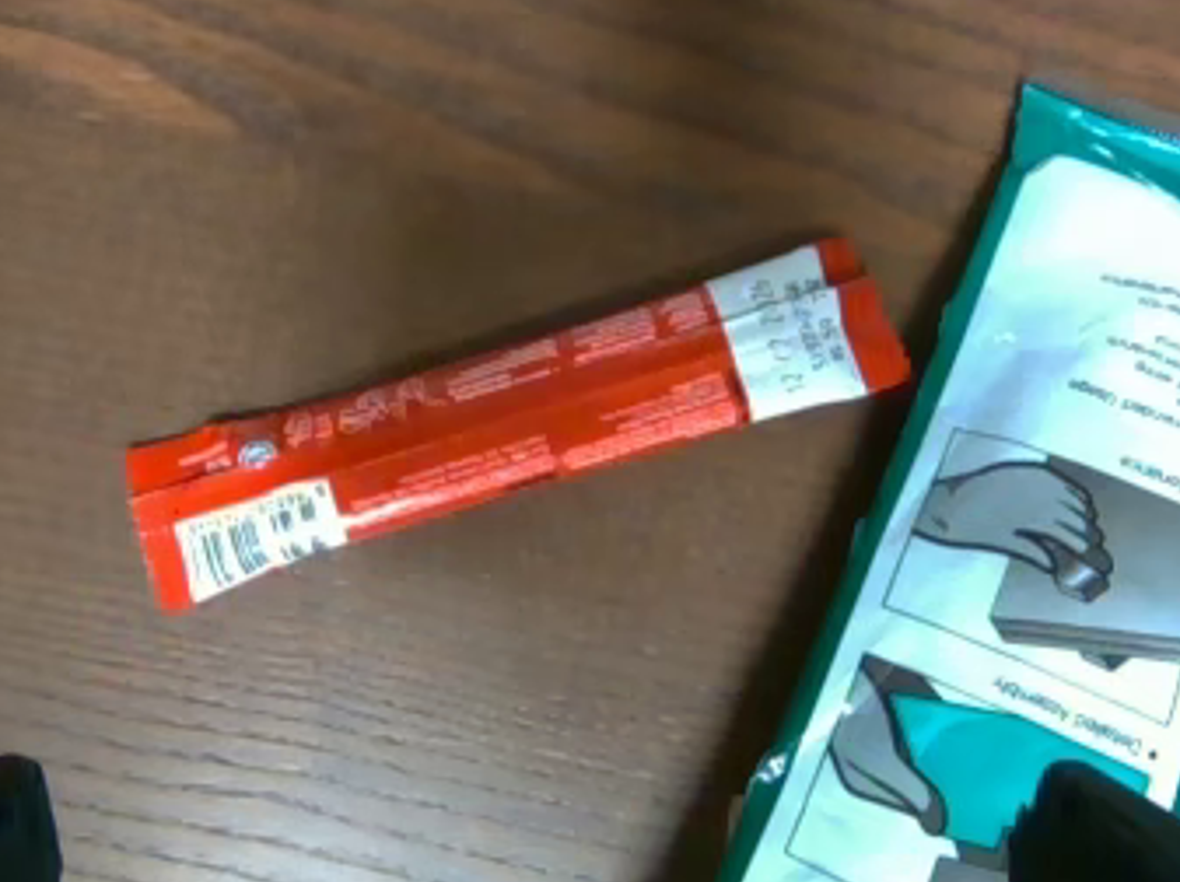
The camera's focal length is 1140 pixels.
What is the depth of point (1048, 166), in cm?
23.1
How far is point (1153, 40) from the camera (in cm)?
24.8
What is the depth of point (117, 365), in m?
0.235
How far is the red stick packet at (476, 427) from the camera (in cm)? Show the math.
Actual size ≈ 15.5 cm
Edge pixels: (141, 533), (876, 302)
Size in pixels = √((876 − 141)² + (533 − 302)²) = 770 px
Distance from the camera = focal length × actual size ÷ size in pixels = 1140 × 15.5 ÷ 770 = 22.9 cm
